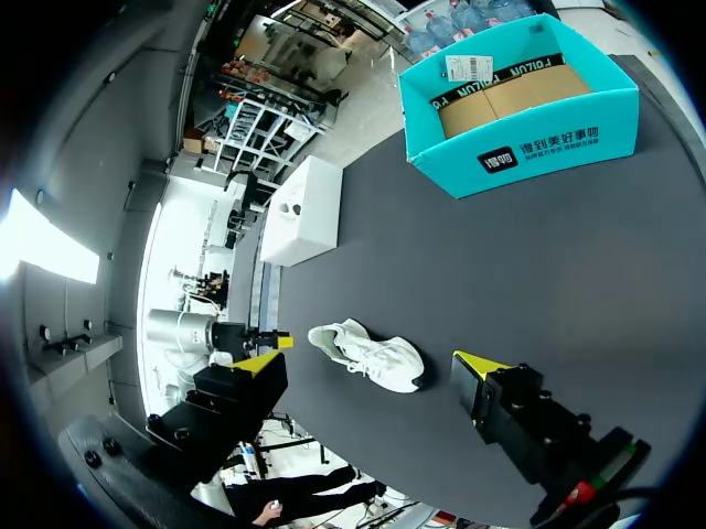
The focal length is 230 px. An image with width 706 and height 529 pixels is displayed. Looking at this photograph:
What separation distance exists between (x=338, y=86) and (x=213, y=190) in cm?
332.1

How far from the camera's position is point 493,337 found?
33.4cm

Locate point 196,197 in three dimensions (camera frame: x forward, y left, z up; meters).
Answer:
(3.695, 3.626, 1.548)

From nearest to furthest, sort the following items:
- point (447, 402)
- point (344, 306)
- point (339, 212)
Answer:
1. point (447, 402)
2. point (344, 306)
3. point (339, 212)

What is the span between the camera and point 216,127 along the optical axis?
2.538 m

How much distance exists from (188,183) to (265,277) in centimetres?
438.6

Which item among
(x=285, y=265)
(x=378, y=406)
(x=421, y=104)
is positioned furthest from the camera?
(x=285, y=265)

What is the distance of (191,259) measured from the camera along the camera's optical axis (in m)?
3.513

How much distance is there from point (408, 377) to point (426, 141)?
440 millimetres

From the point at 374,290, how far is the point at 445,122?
452 millimetres

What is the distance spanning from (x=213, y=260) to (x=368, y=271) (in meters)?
4.227

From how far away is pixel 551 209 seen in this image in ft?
0.929

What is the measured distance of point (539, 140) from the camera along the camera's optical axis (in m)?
0.221

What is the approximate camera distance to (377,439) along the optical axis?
468mm

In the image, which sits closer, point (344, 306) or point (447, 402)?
point (447, 402)

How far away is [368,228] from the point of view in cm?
61.9

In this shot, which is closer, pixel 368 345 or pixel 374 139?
pixel 368 345

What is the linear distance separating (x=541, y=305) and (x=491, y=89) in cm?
48.8

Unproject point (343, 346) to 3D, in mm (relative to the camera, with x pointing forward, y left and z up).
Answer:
(512, 60, -173)

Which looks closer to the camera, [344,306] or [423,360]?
[423,360]

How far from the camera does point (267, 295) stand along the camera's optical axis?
1223 mm

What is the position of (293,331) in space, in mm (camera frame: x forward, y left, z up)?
(874, 303, -240)

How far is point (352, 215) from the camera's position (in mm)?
688
